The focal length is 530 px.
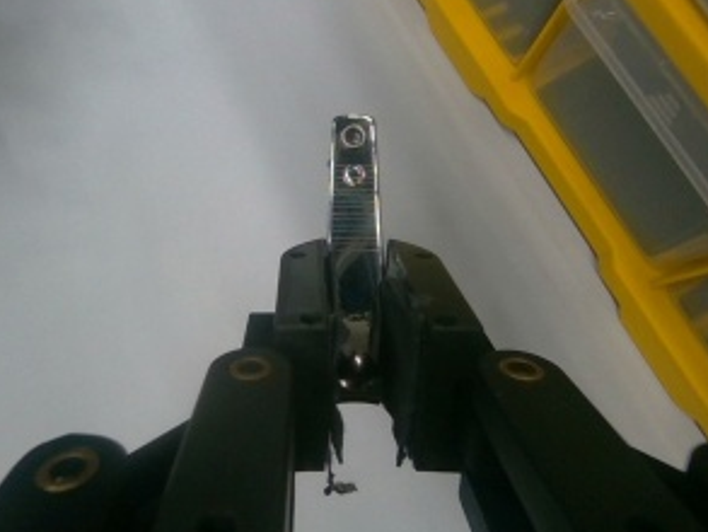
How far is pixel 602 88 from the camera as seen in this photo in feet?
0.756

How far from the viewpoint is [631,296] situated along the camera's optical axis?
262 millimetres

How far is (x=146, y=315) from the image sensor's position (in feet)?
0.870

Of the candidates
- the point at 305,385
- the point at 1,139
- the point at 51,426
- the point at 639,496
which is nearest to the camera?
the point at 639,496

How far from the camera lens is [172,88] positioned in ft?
0.953

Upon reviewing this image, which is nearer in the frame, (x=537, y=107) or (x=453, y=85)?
(x=537, y=107)

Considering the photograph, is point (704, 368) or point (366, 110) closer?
point (704, 368)

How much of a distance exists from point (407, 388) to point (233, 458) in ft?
0.108

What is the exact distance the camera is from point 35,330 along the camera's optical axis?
0.259 metres

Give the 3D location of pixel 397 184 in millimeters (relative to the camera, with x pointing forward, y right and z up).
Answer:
(288, 23, 44)

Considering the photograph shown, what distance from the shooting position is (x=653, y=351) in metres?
0.268

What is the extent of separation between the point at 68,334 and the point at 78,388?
2.8cm

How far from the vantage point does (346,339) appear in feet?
0.300

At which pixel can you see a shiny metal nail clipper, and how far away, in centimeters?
(354, 199), 8.9 centimeters

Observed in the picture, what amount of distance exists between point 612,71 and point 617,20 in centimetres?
1.8

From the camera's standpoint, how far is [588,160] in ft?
0.862

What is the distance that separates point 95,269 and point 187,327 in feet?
0.195

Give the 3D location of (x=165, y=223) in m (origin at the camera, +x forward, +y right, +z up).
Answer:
(0.275, -0.102, 0.023)
